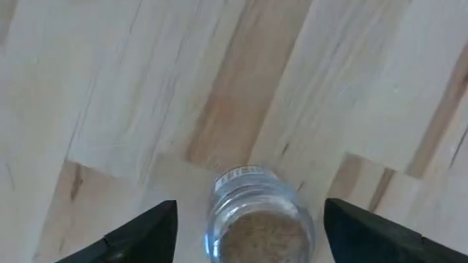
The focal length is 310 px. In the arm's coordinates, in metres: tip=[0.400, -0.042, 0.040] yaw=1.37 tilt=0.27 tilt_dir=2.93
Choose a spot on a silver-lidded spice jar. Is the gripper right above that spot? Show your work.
Silver-lidded spice jar: pixel (259, 237)
Spot straight below the gripper: (249, 214)
Error right in the image ≈ 0.002 m
Error up in the image ≈ -0.005 m
Image right, in the arm's axes = (cos(yaw), sin(yaw)) = (cos(1.37), sin(1.37)) = (0.199, 0.980)
Image up, in the arm's axes = (-sin(yaw), cos(yaw)) = (-0.980, 0.199)
Move = error right × image right + error up × image up = 0.002 × (0.199, 0.980) + (-0.005) × (-0.980, 0.199) = (0.005, 0.001) m
Goal = tip + move = (0.400, -0.042) + (0.005, 0.001) = (0.405, -0.041) m
Length of the move = √(0.005² + 0.001²) = 0.005 m
Lined up (within 0.02 m)? 0.005 < 0.02, so yes
